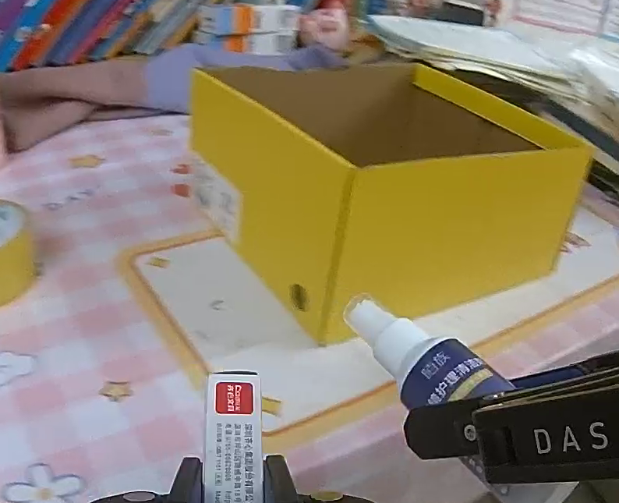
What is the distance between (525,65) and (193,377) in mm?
699

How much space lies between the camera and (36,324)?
0.34m

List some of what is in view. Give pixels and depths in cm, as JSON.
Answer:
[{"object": "small white box", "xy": [231, 479], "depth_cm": 12.6}]

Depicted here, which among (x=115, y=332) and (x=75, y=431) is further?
(x=115, y=332)

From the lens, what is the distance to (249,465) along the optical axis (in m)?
0.13

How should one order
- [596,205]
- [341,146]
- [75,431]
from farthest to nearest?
[596,205] > [341,146] > [75,431]

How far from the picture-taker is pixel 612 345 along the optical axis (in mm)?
431

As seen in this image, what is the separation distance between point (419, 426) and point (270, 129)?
0.23 metres

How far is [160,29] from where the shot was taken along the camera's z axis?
806 mm

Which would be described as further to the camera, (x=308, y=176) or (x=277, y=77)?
(x=277, y=77)

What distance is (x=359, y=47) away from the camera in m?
0.89

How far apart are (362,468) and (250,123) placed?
0.748 ft

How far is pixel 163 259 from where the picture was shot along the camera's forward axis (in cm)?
42.3

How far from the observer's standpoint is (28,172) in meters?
0.53

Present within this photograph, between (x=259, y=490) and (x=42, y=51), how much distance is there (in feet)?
2.53

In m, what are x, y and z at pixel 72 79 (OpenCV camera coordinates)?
(-0.280, -0.217, 0.647)

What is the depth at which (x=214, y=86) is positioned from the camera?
418 mm

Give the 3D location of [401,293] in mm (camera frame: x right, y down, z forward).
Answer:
(59, 26, 371)
